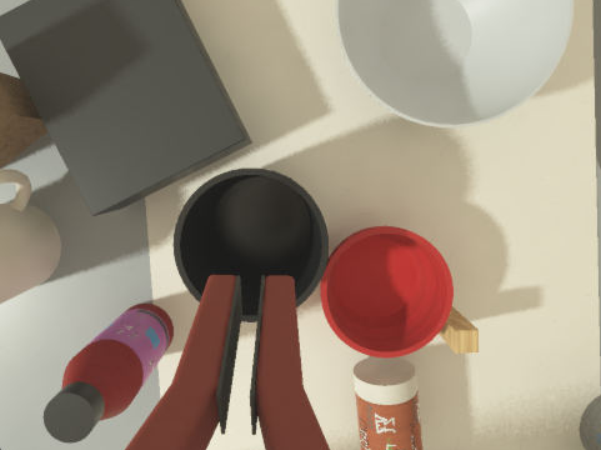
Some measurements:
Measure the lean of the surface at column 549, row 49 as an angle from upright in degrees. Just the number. 17
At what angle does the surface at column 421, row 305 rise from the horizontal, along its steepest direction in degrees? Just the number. 71
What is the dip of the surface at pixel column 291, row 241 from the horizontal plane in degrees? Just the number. 0
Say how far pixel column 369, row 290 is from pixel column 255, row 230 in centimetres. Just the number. 11.2
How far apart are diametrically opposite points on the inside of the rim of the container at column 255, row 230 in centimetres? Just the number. 9.2
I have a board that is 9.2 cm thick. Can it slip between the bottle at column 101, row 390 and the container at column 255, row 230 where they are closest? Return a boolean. False
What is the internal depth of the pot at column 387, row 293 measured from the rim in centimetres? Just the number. 4.4
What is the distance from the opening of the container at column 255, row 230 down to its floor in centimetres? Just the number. 9.3
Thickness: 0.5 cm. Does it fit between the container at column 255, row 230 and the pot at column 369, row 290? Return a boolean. True
